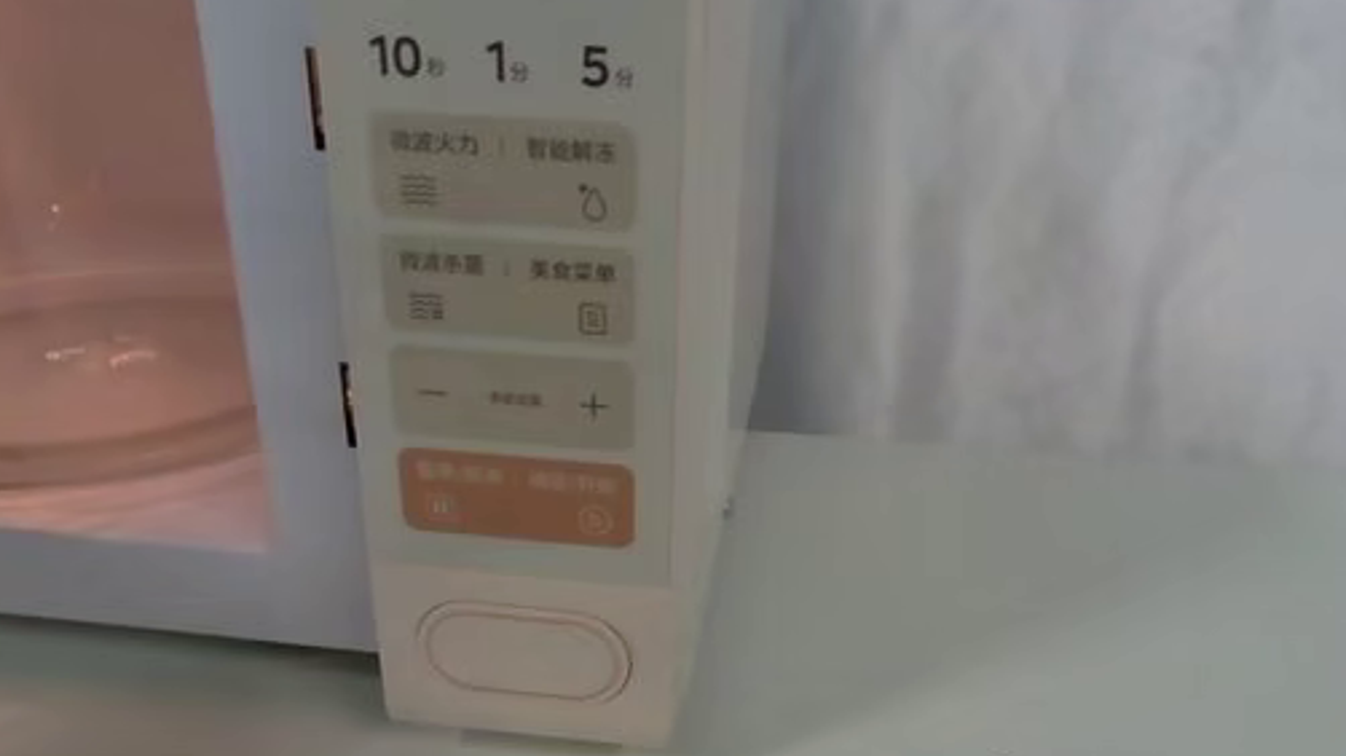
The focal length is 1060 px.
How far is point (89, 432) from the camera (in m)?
0.362
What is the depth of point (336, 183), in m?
0.231
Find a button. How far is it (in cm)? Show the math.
Position in the image: (524, 658)
Edge pixels: (416, 642), (632, 664)
Size in pixels = sqrt((632 - 416)**2 + (664 - 642)**2) = 217 px
Real size ~ 5.8 cm
Depth = focal length * real size / size in pixels = 1060 * 5.8 / 217 = 28.3 cm
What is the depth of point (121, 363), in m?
0.422
